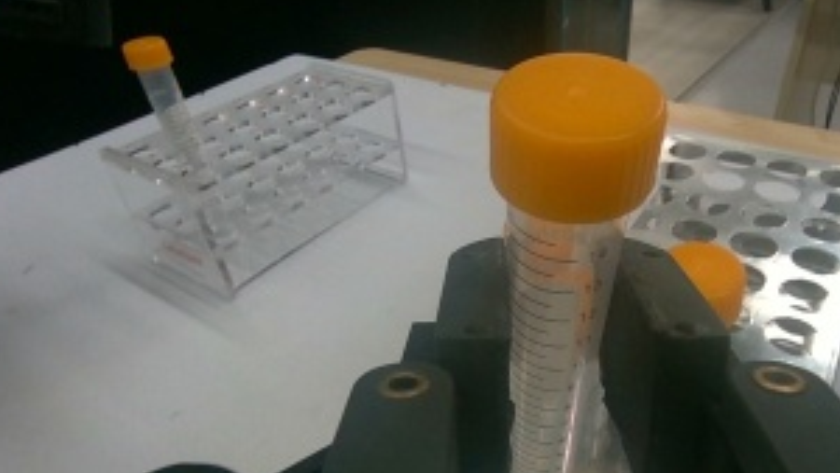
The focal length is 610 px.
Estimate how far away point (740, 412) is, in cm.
7.0
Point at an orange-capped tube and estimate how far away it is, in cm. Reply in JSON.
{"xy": [550, 149], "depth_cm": 6.2}
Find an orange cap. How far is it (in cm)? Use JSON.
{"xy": [609, 116], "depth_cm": 6.3}
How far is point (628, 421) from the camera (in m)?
0.09
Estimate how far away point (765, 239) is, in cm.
24.2
